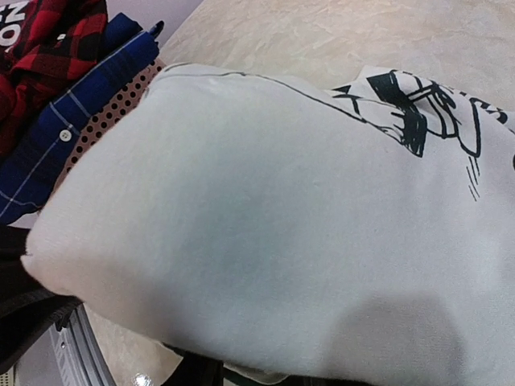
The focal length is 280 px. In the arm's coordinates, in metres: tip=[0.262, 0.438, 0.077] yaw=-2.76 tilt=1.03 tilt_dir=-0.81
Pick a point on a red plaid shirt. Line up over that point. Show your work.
Red plaid shirt: at (54, 51)
Where the gripper would land: (261, 333)
Offset right in the image ≈ -0.164 m
Offset up in the image ≈ 0.219 m
Image right, in the arm's axes = (cos(yaw), sin(yaw)) = (cos(-2.76), sin(-2.76)) = (-0.928, -0.372)
Image up, in the arm's axes = (-sin(yaw), cos(yaw)) = (0.372, -0.928)
Move = offset right × image right + offset up × image up = -0.164 × (-0.928, -0.372) + 0.219 × (0.372, -0.928) = (0.234, -0.142) m
Goal = tip + move = (0.262, 0.438) + (0.234, -0.142) = (0.496, 0.296) m
Distance to move = √(0.234² + (-0.142)²) = 0.274 m
Lined up to begin with (within 0.02 m)? 0.274 ≥ 0.02, so no
